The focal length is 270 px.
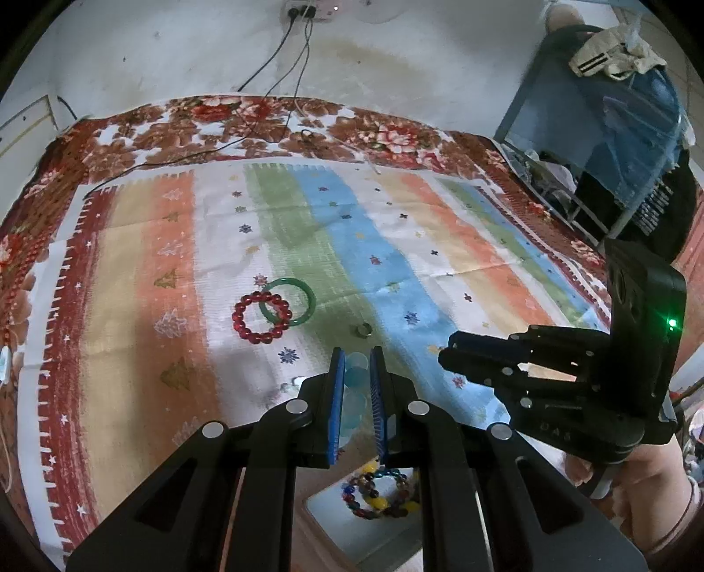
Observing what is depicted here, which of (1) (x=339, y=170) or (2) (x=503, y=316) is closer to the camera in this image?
(2) (x=503, y=316)

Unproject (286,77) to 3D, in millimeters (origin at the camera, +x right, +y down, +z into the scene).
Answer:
(-251, -769, 725)

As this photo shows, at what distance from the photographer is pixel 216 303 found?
307mm

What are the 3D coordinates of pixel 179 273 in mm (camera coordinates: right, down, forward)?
(-243, -25, 315)

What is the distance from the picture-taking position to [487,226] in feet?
2.389

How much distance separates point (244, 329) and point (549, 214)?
1269mm

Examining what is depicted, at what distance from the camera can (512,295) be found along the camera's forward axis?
0.525 meters

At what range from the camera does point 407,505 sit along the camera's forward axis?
0.211m

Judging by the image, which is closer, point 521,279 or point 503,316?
point 503,316

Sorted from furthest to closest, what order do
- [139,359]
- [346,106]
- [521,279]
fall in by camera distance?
[346,106], [521,279], [139,359]

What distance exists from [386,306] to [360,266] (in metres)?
0.083

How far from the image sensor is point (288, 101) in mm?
768

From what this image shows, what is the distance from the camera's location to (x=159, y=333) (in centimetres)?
25.3

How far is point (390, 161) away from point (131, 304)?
0.824 metres

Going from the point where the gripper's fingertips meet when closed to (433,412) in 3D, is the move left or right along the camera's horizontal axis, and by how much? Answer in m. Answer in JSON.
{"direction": "right", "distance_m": 0.024}

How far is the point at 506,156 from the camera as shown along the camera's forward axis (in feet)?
3.685

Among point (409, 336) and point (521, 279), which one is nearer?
point (409, 336)

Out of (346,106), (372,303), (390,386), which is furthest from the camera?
(346,106)

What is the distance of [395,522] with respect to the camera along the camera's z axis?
0.196m

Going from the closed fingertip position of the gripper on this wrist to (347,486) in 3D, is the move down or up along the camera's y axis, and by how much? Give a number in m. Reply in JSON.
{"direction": "down", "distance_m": 0.156}

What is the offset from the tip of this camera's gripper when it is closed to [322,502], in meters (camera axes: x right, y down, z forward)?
(-0.031, 0.164, 0.065)

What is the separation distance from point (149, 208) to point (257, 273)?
270 mm

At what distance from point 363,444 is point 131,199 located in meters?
0.575

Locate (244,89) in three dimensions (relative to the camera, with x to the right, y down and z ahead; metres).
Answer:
(-0.397, -0.715, 0.705)

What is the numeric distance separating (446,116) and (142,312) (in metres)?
1.389

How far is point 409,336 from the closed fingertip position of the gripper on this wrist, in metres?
0.254

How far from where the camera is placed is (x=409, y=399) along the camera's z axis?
0.083m
